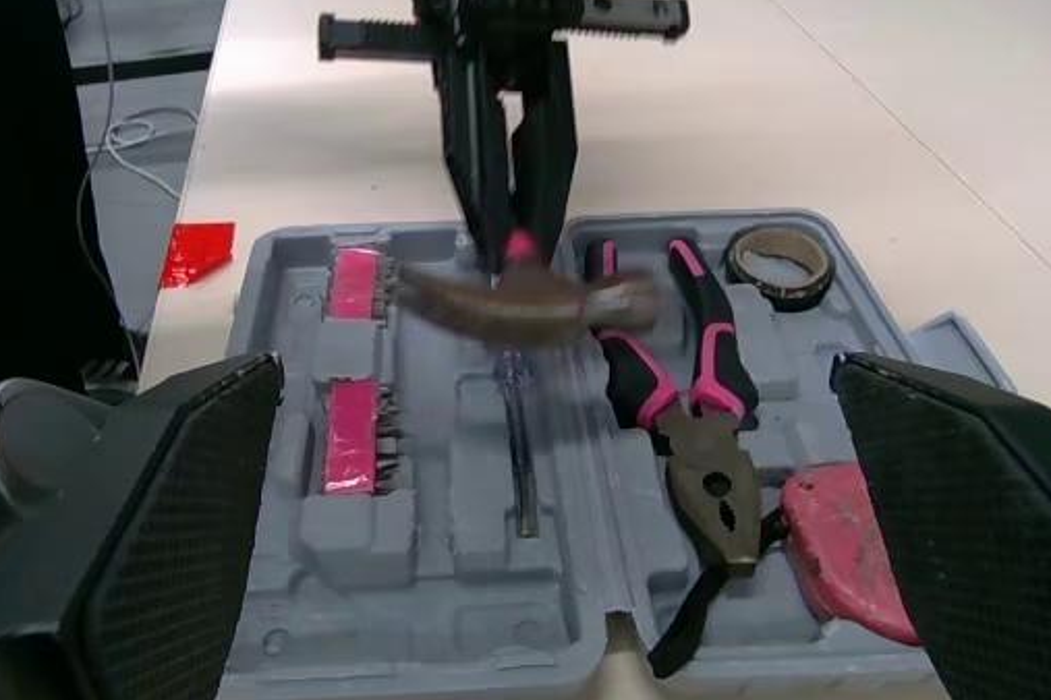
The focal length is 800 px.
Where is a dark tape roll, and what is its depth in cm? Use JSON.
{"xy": [774, 243], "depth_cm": 34.0}
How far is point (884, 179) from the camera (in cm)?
40.1
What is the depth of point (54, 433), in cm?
40.0
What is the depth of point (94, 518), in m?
0.062
